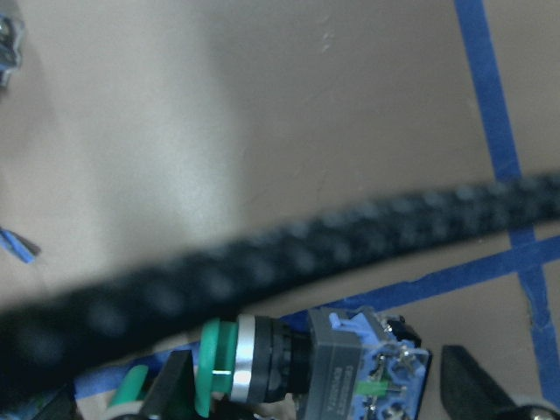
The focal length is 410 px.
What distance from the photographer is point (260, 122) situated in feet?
0.49

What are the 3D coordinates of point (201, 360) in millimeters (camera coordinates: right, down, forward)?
(-26, 48, 131)

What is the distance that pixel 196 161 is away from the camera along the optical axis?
0.15m

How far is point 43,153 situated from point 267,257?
9.2 centimetres

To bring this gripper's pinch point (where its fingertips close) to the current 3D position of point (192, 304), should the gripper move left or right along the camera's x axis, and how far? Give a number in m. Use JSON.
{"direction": "left", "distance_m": 0.048}

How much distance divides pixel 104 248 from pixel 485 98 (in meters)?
0.15

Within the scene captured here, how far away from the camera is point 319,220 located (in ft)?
0.51

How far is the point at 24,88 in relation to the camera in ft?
0.48

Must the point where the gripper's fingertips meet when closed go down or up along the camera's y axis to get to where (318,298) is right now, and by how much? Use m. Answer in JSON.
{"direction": "up", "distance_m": 0.022}

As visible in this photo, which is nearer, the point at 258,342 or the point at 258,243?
the point at 258,342

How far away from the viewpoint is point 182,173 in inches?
5.99

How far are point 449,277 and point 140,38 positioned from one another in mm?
147

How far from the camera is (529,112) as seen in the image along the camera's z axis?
151mm

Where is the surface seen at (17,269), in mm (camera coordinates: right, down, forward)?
(-103, 22, 157)

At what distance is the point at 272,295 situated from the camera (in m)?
0.16

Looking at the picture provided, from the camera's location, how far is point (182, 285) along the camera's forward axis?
0.16 meters

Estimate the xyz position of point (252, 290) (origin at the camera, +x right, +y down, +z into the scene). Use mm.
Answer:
(-12, 31, 161)

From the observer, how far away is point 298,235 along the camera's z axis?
0.16 m

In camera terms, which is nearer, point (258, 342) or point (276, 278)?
point (258, 342)

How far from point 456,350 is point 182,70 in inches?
5.41

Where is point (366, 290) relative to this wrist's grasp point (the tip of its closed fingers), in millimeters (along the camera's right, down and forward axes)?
(21, -26, 2)

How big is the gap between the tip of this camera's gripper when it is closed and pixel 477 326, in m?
0.07

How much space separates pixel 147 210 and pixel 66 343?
56 millimetres
